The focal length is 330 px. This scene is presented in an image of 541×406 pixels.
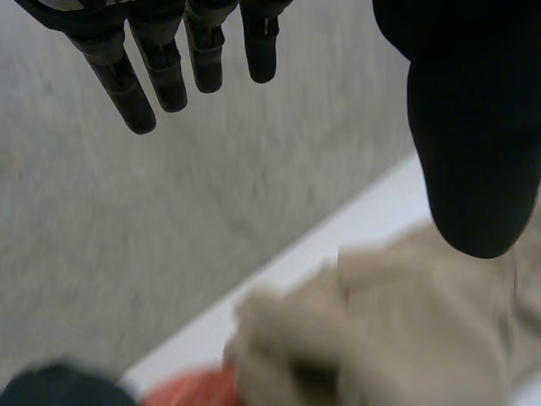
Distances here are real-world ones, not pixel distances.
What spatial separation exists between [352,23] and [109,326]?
87.5 cm

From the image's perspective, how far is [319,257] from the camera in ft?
1.97

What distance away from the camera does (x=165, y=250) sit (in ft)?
2.05

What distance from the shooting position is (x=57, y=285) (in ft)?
1.80

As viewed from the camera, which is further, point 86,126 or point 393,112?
point 393,112

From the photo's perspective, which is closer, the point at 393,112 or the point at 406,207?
the point at 406,207

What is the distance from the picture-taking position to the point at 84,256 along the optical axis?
1.862 feet

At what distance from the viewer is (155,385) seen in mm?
486

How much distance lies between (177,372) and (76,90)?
1.628 ft

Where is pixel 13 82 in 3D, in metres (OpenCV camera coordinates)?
(-0.417, -0.200, 0.533)

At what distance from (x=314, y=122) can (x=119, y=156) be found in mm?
429

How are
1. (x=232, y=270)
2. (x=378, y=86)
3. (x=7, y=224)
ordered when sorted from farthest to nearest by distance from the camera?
(x=378, y=86) → (x=232, y=270) → (x=7, y=224)

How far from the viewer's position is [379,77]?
2.851 feet

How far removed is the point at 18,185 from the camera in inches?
20.90

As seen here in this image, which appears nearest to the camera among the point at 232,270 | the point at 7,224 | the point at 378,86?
the point at 7,224

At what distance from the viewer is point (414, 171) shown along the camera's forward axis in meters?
0.76

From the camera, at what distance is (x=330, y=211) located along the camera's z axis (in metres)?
0.79

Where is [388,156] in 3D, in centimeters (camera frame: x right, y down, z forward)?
(30.9, -13.1, 87.5)

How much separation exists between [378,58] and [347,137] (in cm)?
24.6

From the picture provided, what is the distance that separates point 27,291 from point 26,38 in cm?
41.4

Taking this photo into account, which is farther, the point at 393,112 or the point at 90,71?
the point at 393,112

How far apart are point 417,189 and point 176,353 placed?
20.94 inches

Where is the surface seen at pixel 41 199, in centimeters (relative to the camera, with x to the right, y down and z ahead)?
(-37.9, -1.1, 54.3)
